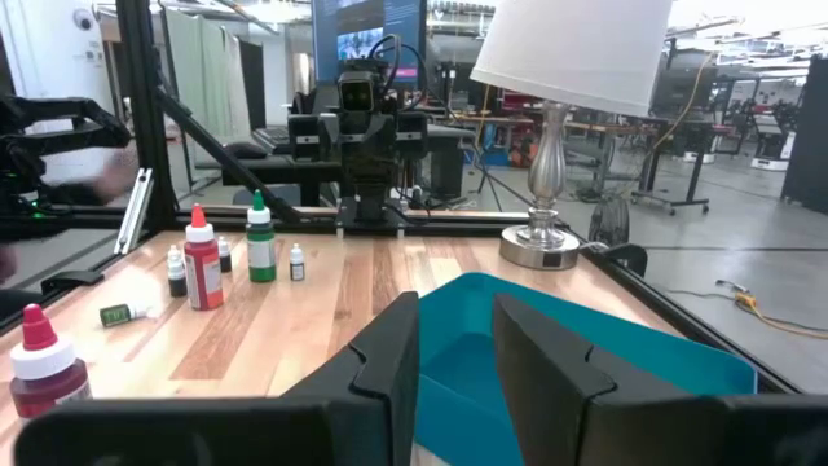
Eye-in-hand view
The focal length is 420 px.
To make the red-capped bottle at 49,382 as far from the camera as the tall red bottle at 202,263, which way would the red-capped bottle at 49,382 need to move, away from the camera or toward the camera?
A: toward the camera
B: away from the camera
B
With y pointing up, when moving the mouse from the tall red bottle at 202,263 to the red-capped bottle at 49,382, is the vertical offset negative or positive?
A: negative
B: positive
A
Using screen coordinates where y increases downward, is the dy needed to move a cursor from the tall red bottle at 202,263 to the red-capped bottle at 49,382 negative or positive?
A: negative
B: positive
B
